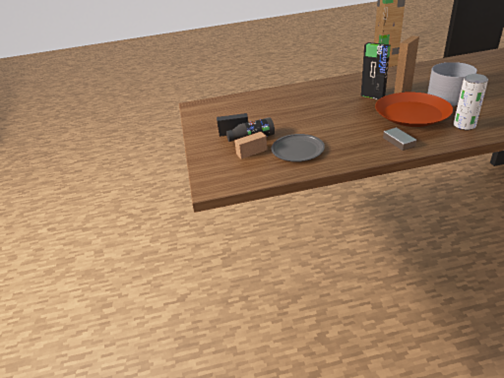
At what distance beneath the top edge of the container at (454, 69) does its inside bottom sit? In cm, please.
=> 8.0 centimeters
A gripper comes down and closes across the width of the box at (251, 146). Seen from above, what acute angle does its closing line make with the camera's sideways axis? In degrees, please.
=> 67°
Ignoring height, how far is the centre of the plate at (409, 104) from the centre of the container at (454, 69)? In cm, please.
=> 16.8 centimeters
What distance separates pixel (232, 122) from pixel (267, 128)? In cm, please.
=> 10.4 centimeters
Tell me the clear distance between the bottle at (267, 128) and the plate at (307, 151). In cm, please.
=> 2.7 centimeters
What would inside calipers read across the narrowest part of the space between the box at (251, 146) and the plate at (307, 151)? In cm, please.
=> 1.2 centimeters
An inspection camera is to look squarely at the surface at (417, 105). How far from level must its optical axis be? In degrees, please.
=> 88°
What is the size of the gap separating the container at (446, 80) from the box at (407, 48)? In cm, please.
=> 5.1 centimeters
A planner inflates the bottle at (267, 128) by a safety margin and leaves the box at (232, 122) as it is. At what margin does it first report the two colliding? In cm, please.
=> 1.1 centimeters
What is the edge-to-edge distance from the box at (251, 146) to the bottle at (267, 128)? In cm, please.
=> 2.5 centimeters
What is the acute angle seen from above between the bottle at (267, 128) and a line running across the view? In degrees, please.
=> 18°
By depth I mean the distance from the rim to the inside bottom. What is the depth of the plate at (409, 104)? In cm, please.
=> 2.0 centimeters
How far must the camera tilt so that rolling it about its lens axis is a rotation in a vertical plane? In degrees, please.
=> 36°
